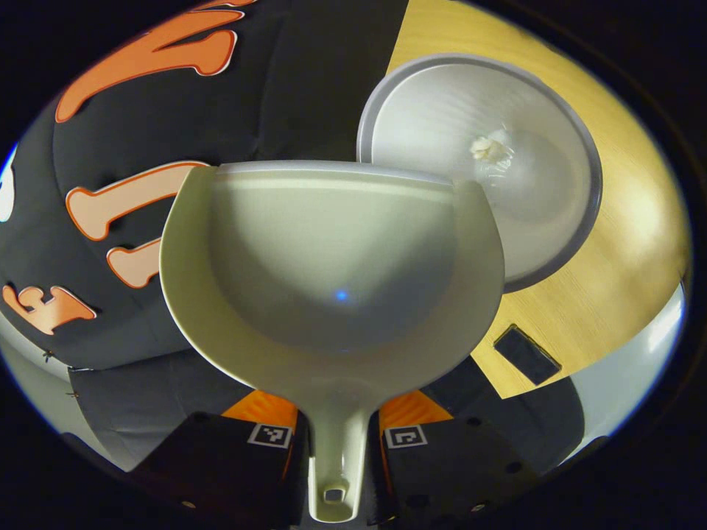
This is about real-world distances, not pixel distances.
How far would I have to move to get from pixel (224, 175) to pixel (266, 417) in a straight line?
0.164 metres

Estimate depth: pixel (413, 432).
0.063 metres

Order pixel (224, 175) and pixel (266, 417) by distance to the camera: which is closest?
pixel (266, 417)

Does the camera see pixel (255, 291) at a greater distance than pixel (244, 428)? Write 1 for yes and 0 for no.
1

